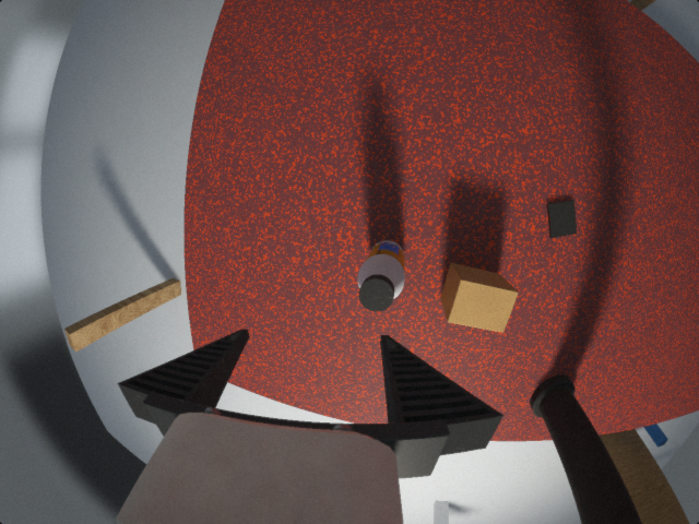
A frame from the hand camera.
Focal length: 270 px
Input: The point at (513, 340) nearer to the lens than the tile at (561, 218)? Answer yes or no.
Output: no
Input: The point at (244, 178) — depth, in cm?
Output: Depth: 37.1 cm.
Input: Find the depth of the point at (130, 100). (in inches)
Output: It's about 47.0 in away.
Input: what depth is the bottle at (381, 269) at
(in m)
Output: Somewhere near 0.245 m.
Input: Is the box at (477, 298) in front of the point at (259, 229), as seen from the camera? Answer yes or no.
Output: yes
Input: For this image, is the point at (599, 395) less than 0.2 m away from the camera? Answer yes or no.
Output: no
